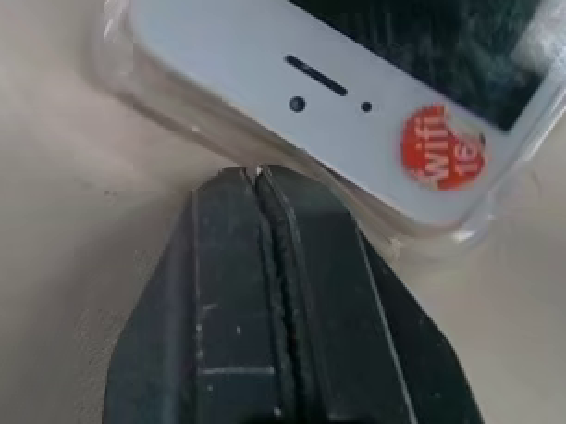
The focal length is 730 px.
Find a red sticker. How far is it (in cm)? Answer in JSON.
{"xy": [441, 150], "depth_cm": 9.8}
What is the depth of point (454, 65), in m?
0.100
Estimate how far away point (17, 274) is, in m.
0.097
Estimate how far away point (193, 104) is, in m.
0.103
